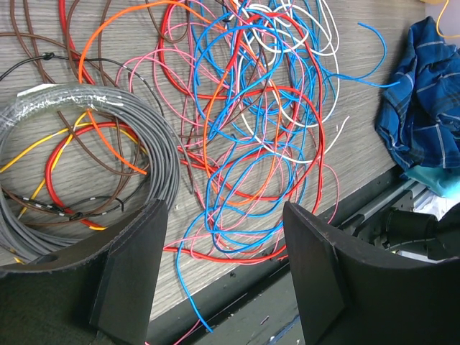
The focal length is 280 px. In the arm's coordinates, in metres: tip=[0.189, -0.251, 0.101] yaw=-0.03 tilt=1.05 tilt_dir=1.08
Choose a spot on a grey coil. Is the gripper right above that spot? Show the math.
Grey coil: at (31, 244)
Going straight down, the gripper lands at: (156, 198)
Error right in the image: about -0.080 m
Error up in the image: about -0.021 m
Image right, in the arm's axes = (cos(yaw), sin(yaw)) = (cos(-0.03), sin(-0.03)) = (1.000, -0.030)
Image up, in the arm's axes = (-sin(yaw), cos(yaw)) = (0.030, 1.000)
Move = error right * image right + error up * image up = -0.080 * (1.000, -0.030) + (-0.021) * (0.030, 1.000) = (-0.081, -0.019) m
Target = tip + move = (0.189, -0.251) + (-0.081, -0.019) = (0.108, -0.270) m
Distance to move = sqrt((-0.081)^2 + (-0.019)^2) = 0.083 m
Lined up (within 0.02 m)? 0.083 >= 0.02, so no
